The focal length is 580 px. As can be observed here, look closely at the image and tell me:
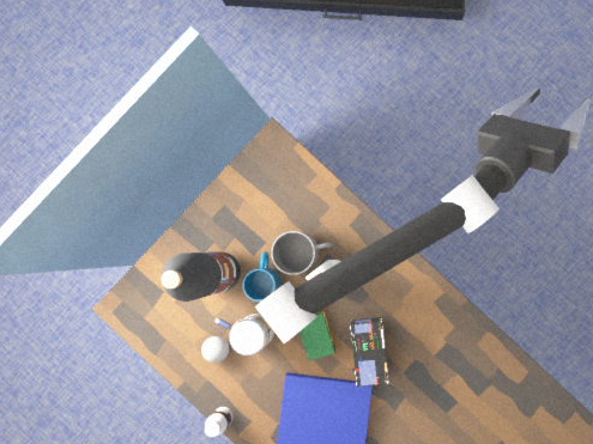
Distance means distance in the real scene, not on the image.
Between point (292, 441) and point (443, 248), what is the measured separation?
1131 mm

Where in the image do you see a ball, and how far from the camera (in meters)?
(215,350), 1.248 meters

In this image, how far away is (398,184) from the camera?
7.173ft

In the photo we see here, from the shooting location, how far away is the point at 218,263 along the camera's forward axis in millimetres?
1152

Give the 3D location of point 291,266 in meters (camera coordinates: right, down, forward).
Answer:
(-0.010, 0.098, 1.285)

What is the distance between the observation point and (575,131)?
840 mm

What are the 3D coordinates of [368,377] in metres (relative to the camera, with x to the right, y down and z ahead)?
(0.147, 0.322, 1.177)

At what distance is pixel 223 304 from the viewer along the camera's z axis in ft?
4.288

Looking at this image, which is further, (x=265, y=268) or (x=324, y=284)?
(x=265, y=268)

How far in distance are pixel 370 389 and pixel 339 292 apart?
1.751 feet

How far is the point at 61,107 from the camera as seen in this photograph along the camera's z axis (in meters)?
2.381

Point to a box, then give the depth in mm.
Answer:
(369, 352), 1179 mm

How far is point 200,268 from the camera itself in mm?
1061

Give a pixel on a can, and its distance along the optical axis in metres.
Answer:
[250, 334], 1.184 metres

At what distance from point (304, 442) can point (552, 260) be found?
1.317m

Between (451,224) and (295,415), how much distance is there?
660 mm

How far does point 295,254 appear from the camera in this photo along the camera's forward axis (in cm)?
128.5

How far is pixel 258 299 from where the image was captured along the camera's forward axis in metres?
1.220

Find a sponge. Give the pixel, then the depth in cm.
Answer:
(318, 338), 124.0 cm
